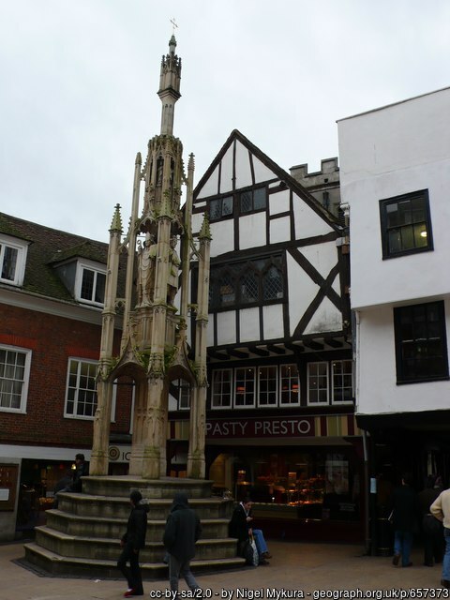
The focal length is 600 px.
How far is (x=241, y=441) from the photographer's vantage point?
18.4m

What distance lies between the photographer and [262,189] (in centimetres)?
1836

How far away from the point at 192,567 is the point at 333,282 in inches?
331

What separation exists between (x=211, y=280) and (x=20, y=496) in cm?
824

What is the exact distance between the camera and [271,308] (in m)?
17.2

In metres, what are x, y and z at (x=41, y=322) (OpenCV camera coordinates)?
(-5.31, 0.66, 17.44)

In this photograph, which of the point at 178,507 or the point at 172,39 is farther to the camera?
the point at 172,39

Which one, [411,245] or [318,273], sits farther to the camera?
[318,273]

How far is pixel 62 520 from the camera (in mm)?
12039

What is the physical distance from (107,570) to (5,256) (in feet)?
32.4

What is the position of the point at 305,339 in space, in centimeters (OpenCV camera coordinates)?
(217, 108, 1631)

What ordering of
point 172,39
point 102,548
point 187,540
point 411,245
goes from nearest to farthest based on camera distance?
point 187,540 → point 102,548 → point 411,245 → point 172,39

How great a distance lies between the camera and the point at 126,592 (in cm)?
906

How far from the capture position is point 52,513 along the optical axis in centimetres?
1272

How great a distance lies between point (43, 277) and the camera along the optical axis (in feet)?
60.8

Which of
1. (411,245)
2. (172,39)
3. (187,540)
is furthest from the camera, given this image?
(172,39)

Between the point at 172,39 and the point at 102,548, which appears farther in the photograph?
the point at 172,39

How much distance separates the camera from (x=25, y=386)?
16.8 metres

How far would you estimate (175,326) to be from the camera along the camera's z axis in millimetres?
14734

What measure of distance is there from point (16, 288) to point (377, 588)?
39.2 feet

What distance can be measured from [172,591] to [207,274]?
8.93 meters

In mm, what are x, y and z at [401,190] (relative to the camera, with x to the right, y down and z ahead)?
(3940, -2435, 13430)

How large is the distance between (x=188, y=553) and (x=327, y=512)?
33.1 feet
